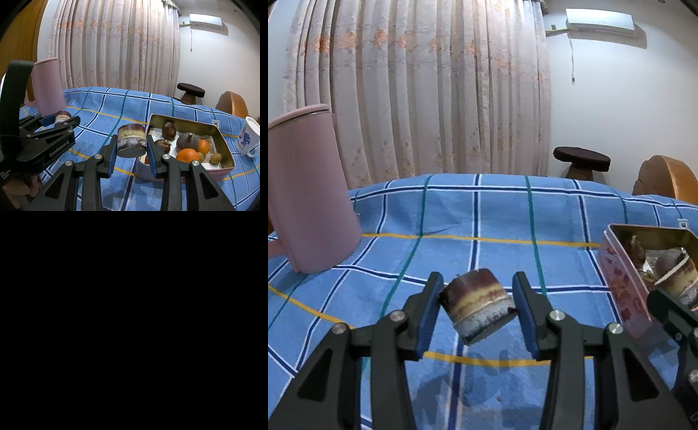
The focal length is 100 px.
More than 20 inches between the camera and the point at [134, 103]?

No.

In this picture, how far from the camera is the point at [81, 99]? No need to be exact.

14 inches.

distance camera the dark stool located at [190, 90]
No need to be exact.

62 inches.

